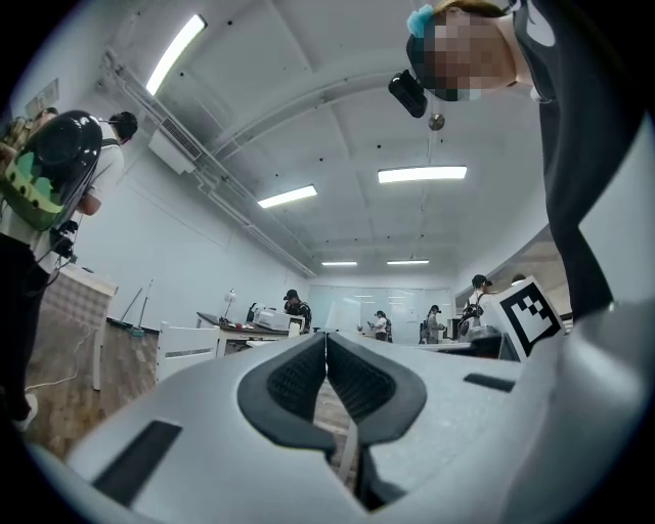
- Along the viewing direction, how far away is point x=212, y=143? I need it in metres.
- 1.99 metres
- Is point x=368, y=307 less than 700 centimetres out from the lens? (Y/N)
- Y
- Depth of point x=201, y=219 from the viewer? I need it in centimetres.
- 268 centimetres
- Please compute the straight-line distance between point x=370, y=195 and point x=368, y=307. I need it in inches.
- 146 inches
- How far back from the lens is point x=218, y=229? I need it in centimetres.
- 309 centimetres
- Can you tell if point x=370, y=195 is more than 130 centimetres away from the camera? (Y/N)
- Y
